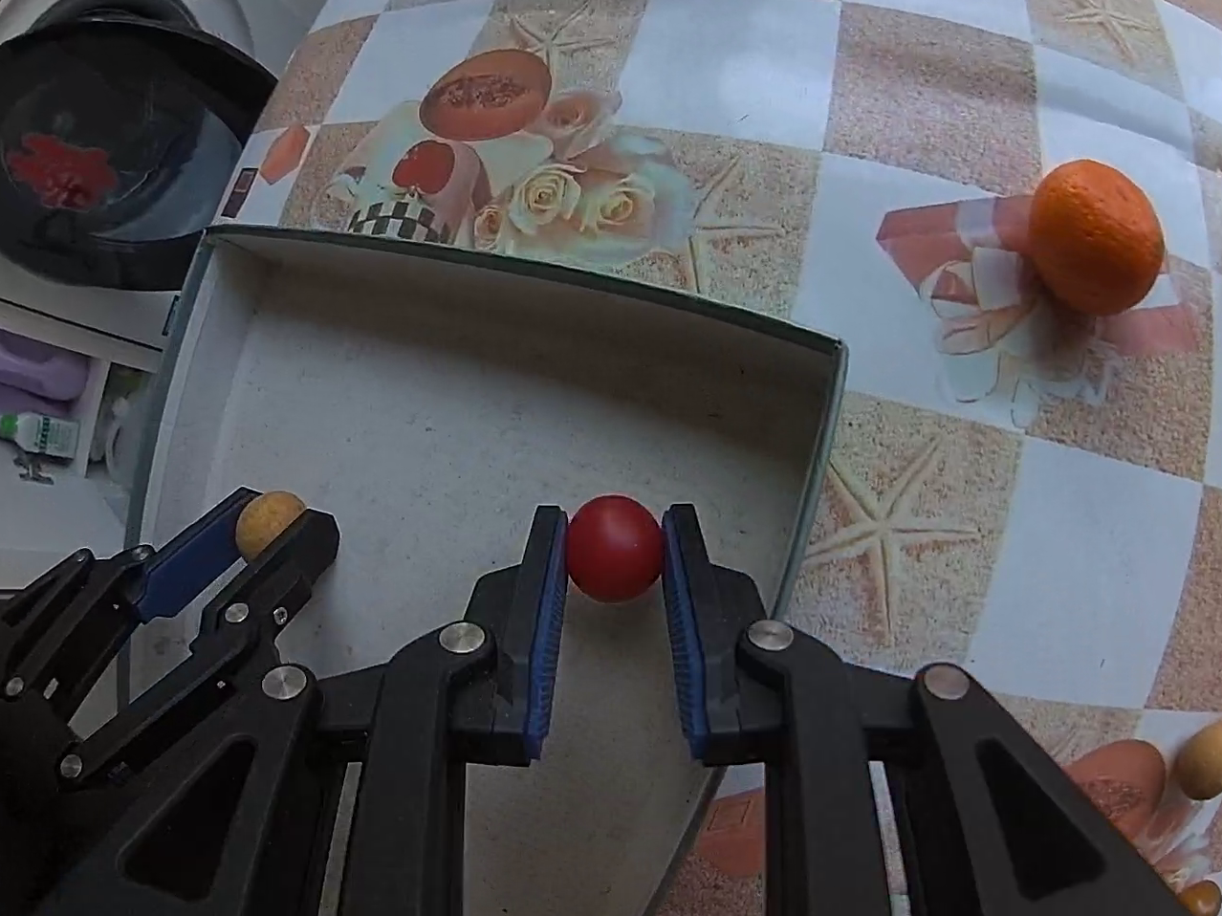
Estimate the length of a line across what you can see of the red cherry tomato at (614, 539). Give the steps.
Real size ≈ 2.2 cm
Edge pixels: (614, 494), (614, 601)
Apparent size = 601 − 494 = 107 px
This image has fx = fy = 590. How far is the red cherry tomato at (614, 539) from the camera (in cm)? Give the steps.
Distance = focal length × real size / apparent size = 590 × 2.2 / 107 = 12.1 cm
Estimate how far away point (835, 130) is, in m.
0.146
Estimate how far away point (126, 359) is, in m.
0.685
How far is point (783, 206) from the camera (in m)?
0.147
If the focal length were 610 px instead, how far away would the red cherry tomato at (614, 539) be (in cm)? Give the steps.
Distance = focal length × real size / apparent size = 610 × 2.2 / 107 = 12.5 cm
